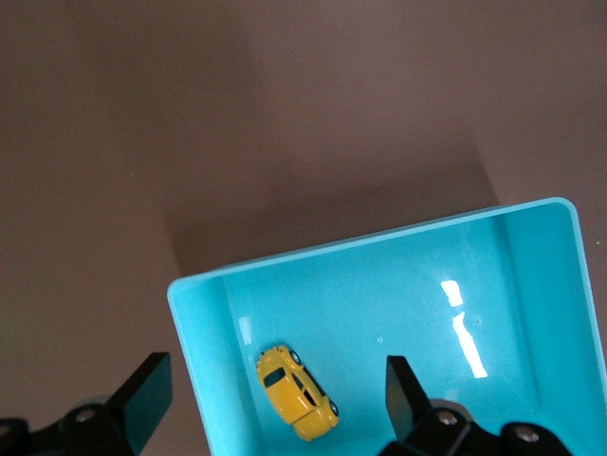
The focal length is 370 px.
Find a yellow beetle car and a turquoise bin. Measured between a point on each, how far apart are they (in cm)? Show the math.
Yellow beetle car: pixel (300, 401), depth ≈ 36.9 cm
Turquoise bin: pixel (479, 294), depth ≈ 37.2 cm
Difference in the image plane ≈ 21.2 cm
Depth difference = 37.2 − 36.9 = 0.3 cm
Straight-line distance = √(difference in the image plane² + depth difference²) = √(21.2² + 0.3²) = 21.2 cm
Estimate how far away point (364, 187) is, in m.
0.373
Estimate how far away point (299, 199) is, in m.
0.382
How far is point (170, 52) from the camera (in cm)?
38.2
